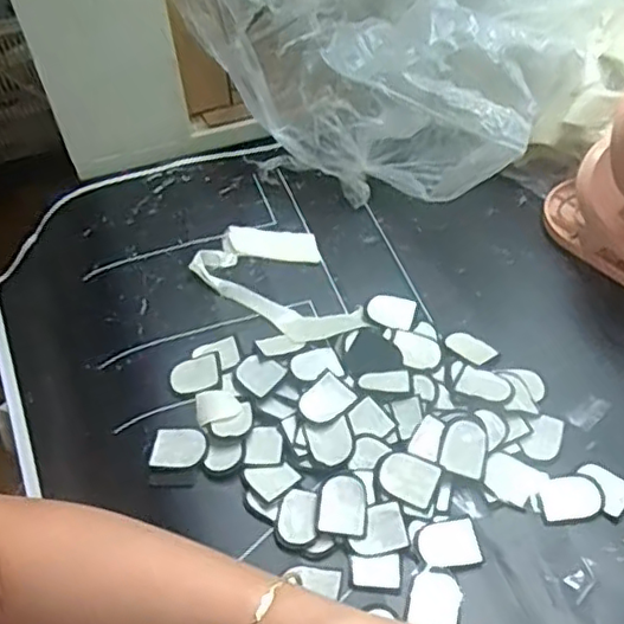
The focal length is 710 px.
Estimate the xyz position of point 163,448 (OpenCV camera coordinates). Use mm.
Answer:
(-85, 78, 405)

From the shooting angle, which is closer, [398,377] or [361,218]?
[398,377]

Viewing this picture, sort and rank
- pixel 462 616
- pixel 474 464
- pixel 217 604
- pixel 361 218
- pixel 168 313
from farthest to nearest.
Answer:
pixel 361 218 → pixel 168 313 → pixel 474 464 → pixel 462 616 → pixel 217 604

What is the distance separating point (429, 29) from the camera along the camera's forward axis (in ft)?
1.359

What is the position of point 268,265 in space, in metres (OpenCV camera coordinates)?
(-0.030, -0.032, 0.497)

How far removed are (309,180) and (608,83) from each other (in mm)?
218

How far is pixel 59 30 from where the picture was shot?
61.1 cm

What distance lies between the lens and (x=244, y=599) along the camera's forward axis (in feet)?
0.957

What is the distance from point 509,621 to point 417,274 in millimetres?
228

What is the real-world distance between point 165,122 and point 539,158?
0.280 meters

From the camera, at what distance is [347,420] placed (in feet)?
1.314

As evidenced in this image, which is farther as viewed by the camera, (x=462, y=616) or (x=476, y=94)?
(x=476, y=94)

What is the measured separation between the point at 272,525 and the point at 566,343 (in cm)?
21.6

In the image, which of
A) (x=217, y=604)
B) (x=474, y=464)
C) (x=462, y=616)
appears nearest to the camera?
(x=217, y=604)

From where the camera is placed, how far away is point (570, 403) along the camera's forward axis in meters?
0.420

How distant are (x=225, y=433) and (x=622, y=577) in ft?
0.729

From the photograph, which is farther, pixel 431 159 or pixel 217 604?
pixel 431 159

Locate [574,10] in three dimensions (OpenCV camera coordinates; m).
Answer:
(0.175, -0.200, 0.485)

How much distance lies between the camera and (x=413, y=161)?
1.751 feet

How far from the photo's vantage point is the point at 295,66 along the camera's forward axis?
0.502m

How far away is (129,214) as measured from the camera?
527 millimetres

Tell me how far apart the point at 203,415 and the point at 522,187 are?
0.288 m

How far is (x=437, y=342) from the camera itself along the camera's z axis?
0.445 meters
